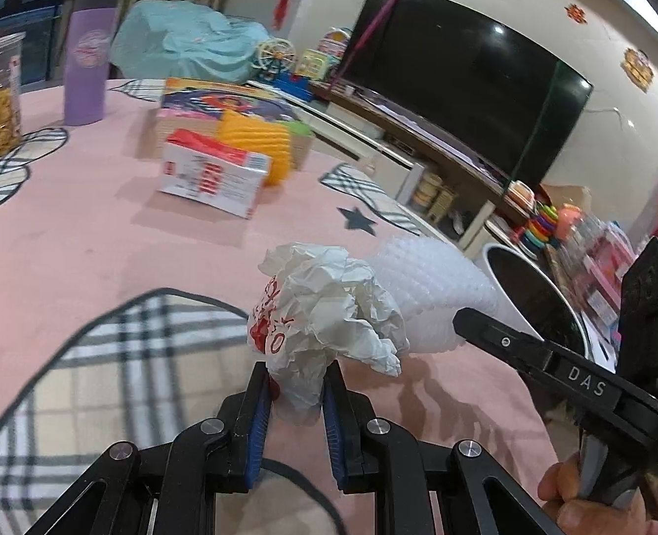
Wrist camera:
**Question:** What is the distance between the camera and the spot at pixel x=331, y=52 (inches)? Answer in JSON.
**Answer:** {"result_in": 61}

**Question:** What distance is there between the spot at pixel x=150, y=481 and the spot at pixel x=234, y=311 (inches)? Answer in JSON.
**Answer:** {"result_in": 5}

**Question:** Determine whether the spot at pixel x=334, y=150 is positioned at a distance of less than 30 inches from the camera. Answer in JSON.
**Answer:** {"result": false}

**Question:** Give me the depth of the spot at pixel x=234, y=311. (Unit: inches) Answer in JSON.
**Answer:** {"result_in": 7}

